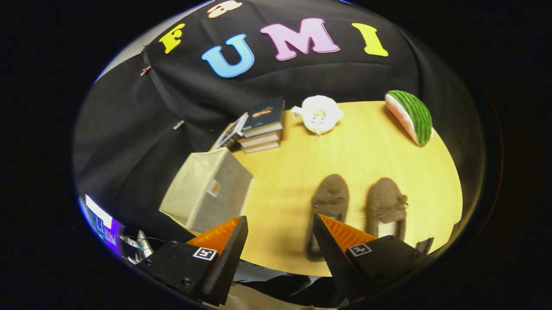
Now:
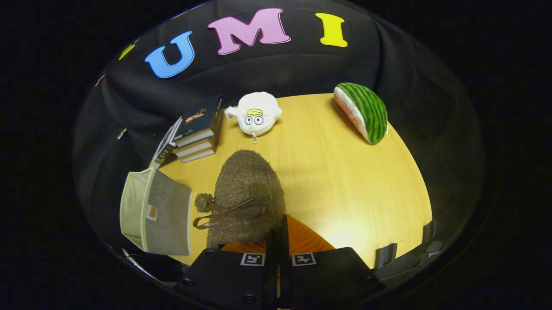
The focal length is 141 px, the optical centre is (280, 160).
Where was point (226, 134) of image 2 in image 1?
[290, 130]
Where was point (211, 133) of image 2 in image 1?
[280, 127]
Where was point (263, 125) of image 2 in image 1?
[327, 124]
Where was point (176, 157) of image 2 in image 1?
[240, 147]
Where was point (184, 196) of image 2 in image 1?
[246, 180]
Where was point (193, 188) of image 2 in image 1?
[255, 176]
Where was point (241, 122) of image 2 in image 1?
[306, 120]
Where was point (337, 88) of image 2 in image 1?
[388, 95]
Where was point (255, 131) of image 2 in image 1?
[320, 129]
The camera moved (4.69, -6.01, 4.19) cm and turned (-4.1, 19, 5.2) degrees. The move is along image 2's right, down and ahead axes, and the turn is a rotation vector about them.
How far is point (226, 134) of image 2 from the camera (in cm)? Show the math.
In image 1: (290, 130)
Lens distortion: too large to triangulate
Depth by eye ~ 52.5 cm
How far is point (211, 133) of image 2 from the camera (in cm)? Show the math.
In image 1: (280, 127)
Lens distortion: too large to triangulate
Depth by eye ~ 39.9 cm
